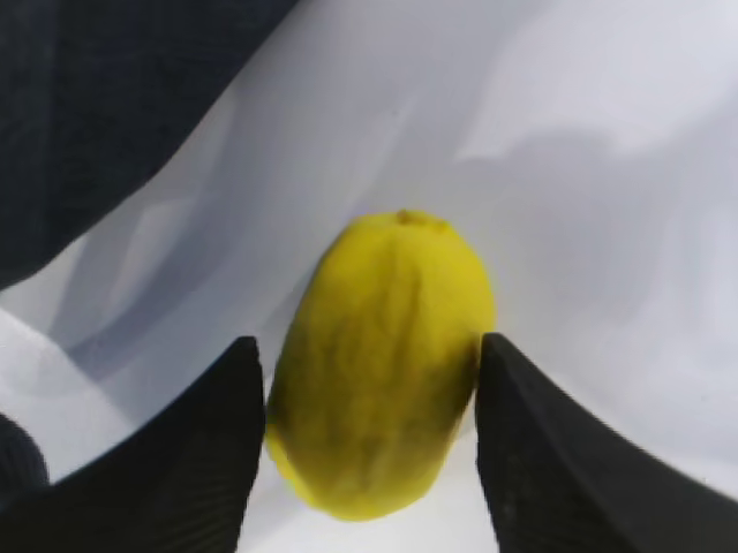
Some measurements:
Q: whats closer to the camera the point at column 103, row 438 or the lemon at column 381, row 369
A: The nearer one is the lemon at column 381, row 369.
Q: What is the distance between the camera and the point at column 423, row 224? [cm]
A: The depth is 12.4 centimeters.
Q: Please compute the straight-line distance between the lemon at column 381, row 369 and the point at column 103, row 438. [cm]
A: ~10.9 centimeters
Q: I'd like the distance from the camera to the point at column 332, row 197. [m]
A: Around 0.162 meters.
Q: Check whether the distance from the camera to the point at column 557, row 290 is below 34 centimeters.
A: yes
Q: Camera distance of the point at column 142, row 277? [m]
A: Roughly 0.178 meters from the viewpoint.
